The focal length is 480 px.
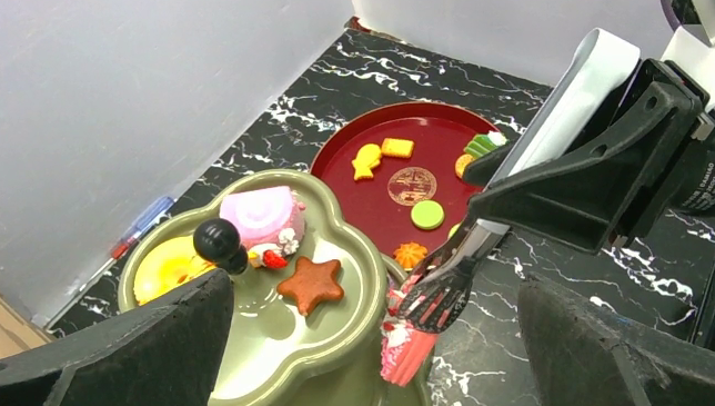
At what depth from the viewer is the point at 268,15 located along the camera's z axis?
0.81 metres

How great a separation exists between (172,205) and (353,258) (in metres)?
0.50

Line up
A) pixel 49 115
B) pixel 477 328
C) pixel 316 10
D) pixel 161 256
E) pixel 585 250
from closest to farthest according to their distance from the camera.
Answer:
pixel 585 250
pixel 161 256
pixel 477 328
pixel 49 115
pixel 316 10

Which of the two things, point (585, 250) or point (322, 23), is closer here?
point (585, 250)

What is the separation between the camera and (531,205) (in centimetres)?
27.4

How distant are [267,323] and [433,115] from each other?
515 mm

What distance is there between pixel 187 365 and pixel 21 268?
0.66m

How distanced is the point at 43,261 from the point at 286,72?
0.49m

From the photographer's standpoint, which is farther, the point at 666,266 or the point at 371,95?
the point at 371,95

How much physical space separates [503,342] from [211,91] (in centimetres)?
56.9

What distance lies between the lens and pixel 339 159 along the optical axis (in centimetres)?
75.2

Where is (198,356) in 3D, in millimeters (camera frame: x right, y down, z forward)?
(-41, 39, 123)

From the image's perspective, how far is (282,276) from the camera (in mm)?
356

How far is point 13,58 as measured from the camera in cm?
55.7

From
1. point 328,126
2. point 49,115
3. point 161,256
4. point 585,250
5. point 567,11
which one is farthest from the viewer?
point 328,126

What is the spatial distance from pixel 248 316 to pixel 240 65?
55.9 centimetres

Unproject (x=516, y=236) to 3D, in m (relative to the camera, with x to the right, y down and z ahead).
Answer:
(0.211, 0.044, 0.624)

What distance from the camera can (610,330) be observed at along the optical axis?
0.298ft

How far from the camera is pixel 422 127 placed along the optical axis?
0.76 metres

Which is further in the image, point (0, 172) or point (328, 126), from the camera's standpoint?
point (328, 126)

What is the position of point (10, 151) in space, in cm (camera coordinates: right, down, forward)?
(-40.8, -6.0, 58.3)

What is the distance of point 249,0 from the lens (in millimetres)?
774

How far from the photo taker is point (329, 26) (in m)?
0.94
